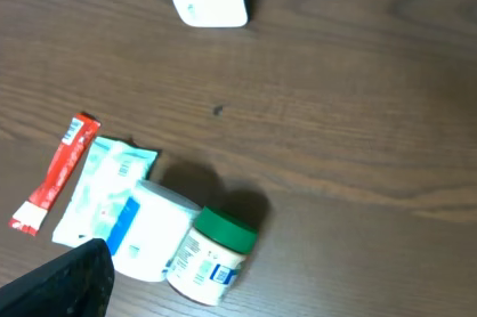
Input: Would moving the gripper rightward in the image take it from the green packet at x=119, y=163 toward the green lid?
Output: Yes
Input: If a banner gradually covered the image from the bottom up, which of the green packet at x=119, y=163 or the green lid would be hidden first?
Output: The green lid
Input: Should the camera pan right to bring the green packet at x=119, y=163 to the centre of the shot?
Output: No
